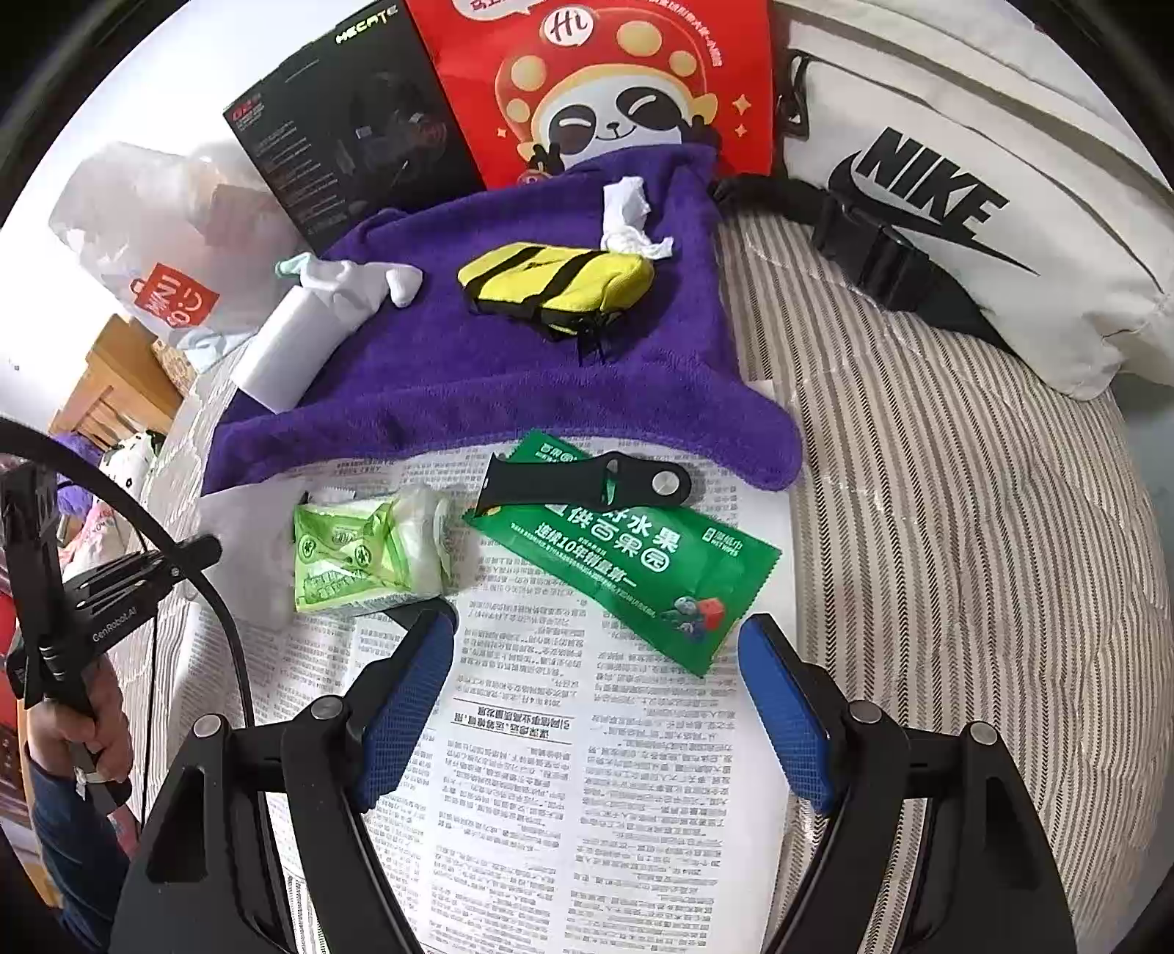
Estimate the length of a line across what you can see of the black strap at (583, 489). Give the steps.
Actual size ≈ 2.3 cm
Edge pixels: (583, 456), (584, 508)
Apparent size = √((584 - 583)² + (508 - 456)²) = 52 px
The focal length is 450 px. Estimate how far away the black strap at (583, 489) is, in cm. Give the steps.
Depth = focal length × actual size / apparent size = 450 × 2.3 / 52 = 19.9 cm
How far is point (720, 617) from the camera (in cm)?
15.5
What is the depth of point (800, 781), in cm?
6.9
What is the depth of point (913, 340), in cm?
19.5
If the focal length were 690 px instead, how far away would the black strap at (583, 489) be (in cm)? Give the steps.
Depth = focal length × actual size / apparent size = 690 × 2.3 / 52 = 30.5 cm
